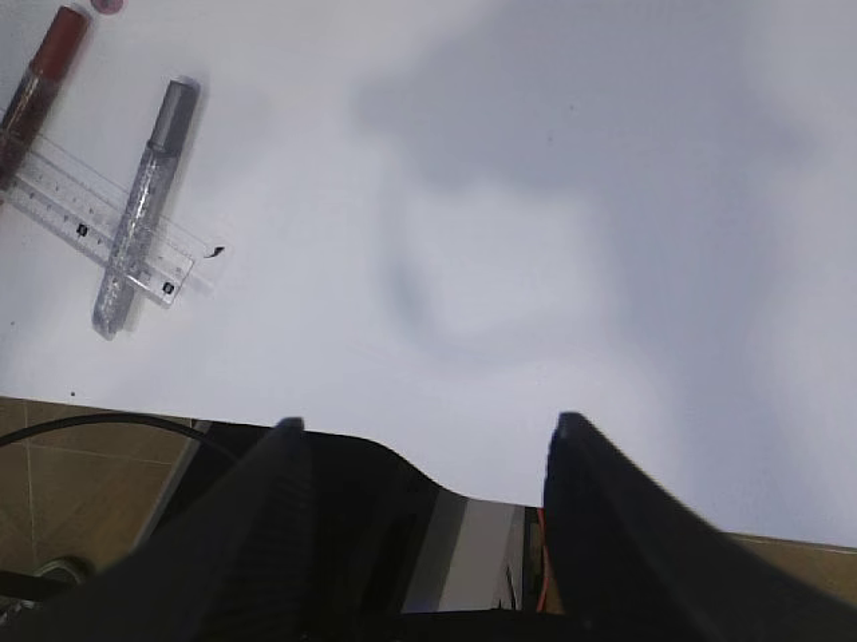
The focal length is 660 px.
Measured left/right from the fingertips, the glue pen @ x=162, y=153 sits 0.12 m to the left.
The approach-axis offset between the TCP and the ruler is 0.22 m.
Looking down the gripper's axis, the fingertips are behind the glue pen @ x=162, y=153 by 0.21 m.
